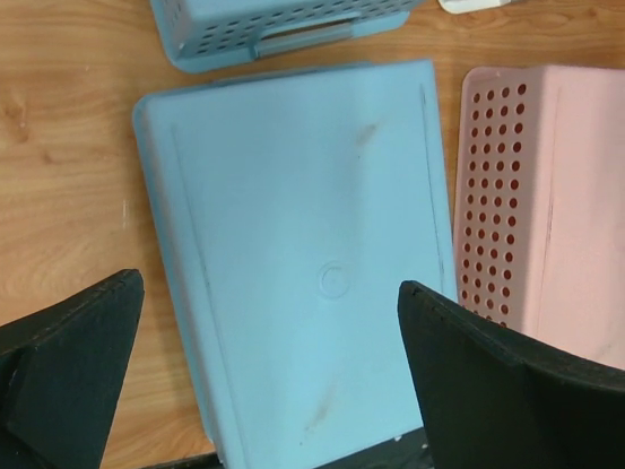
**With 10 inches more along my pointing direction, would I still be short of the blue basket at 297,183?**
Nope.

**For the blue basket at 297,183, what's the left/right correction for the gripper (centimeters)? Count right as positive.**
1.5

